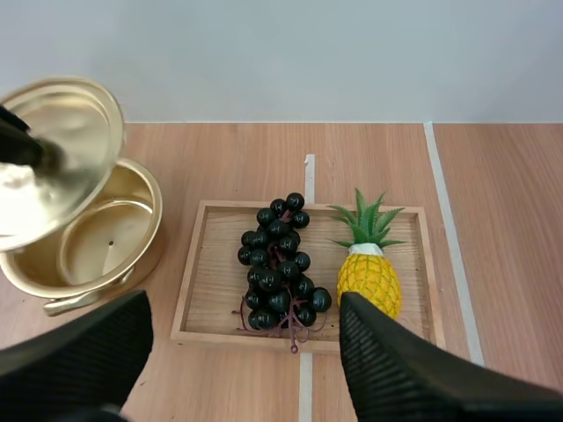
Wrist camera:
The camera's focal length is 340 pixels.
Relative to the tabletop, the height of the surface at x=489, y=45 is 11.7 centimeters.
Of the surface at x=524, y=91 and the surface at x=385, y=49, the surface at x=524, y=91 is lower.
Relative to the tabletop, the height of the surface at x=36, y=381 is 29.7 centimeters.
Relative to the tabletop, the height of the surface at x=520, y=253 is 0.0 centimeters.
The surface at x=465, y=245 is 0.0 centimeters above the tabletop.
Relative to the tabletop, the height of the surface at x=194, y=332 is 2.3 centimeters.
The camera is 36.6 centimeters above the tabletop.
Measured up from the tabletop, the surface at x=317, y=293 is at 4.8 centimeters.
